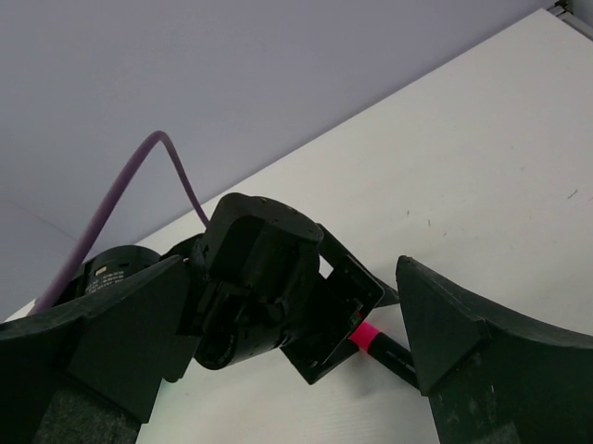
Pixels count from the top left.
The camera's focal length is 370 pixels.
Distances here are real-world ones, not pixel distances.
The distance separating the spot at pixel 134,303 and the spot at pixel 7,173 is roughly 96 cm.
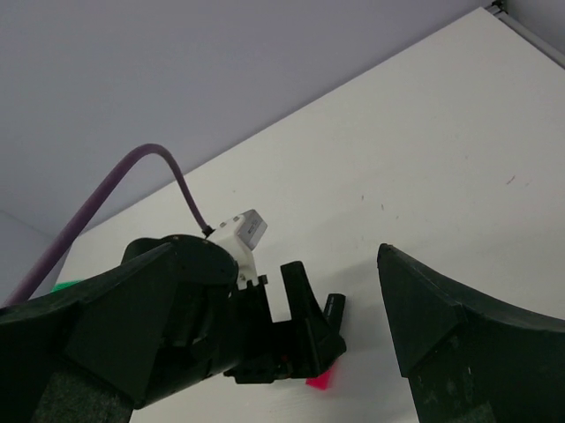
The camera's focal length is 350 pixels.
The distance separating the spot at pixel 280,163 and the spot at pixel 13,339 is roughly 59 cm.
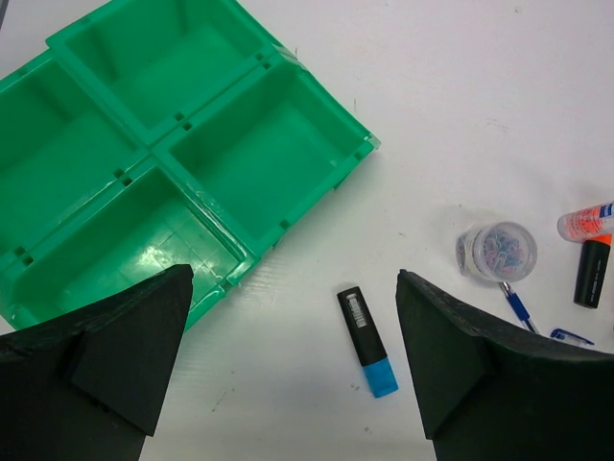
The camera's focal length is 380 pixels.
The distance separating the spot at pixel 284,123 and the spot at pixel 239,350 is roughly 23 cm.
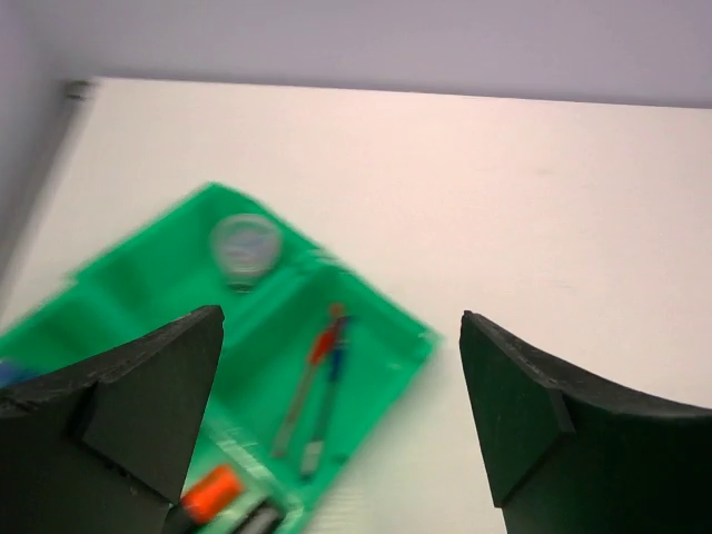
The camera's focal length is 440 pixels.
The distance separating the spot at pixel 525,474 and the spot at pixel 643,424 is roughly 4 cm.
